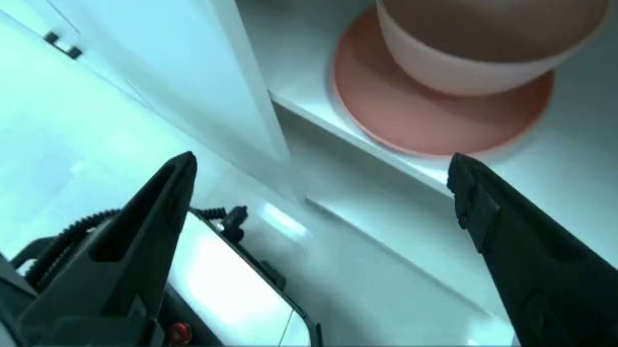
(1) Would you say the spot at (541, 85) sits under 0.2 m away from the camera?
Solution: Nope.
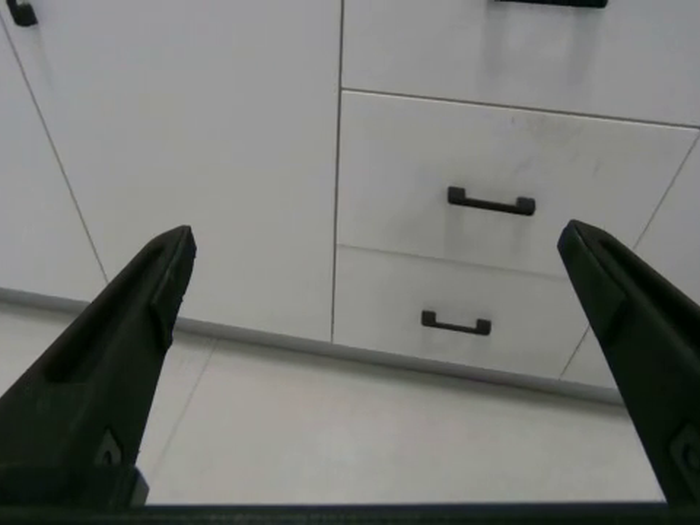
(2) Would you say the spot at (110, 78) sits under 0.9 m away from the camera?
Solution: Yep.
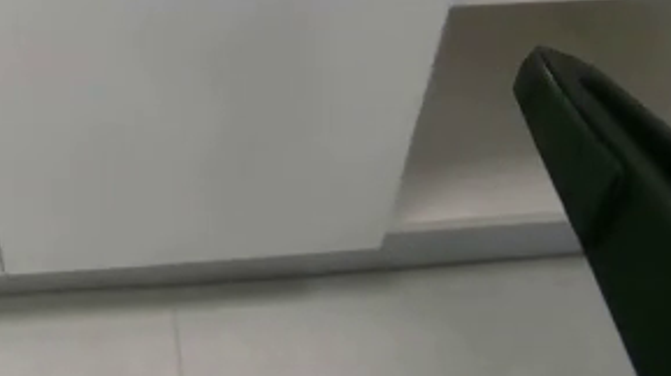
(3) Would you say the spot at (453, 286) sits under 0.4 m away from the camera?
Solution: Nope.
